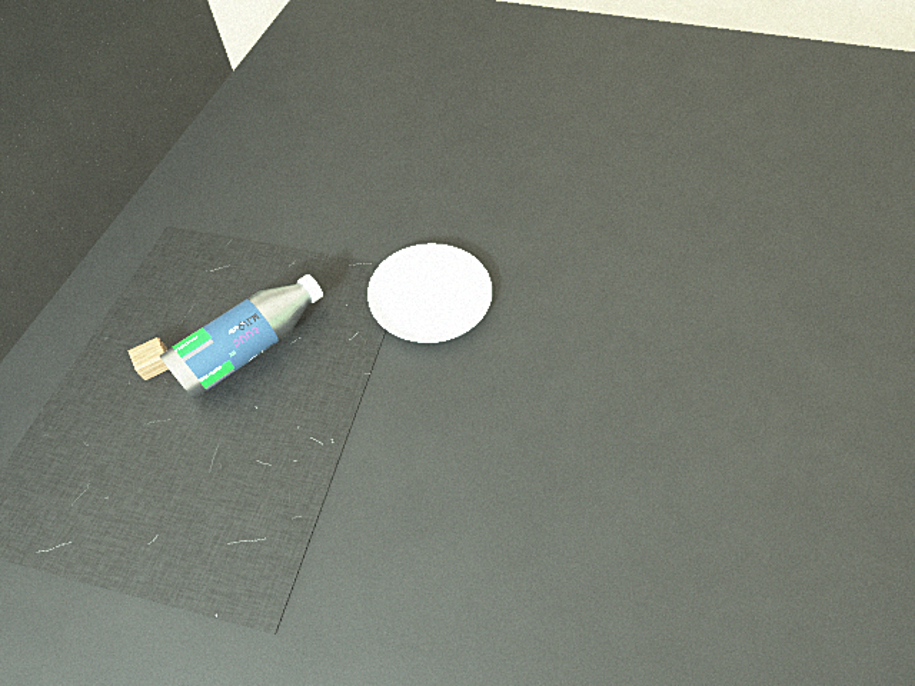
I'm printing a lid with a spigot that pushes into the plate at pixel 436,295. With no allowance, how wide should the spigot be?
approximately 0.138 m
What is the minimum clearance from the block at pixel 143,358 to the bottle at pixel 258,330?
approximately 0.009 m
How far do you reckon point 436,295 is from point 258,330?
approximately 0.202 m
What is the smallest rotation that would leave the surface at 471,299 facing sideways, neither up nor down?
approximately 90 degrees
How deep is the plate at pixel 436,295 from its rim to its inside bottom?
approximately 0.010 m
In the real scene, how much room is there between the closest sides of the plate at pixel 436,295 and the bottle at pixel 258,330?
approximately 0.050 m
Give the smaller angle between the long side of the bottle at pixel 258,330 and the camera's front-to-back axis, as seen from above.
approximately 48 degrees
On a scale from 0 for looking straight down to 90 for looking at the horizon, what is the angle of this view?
approximately 33 degrees
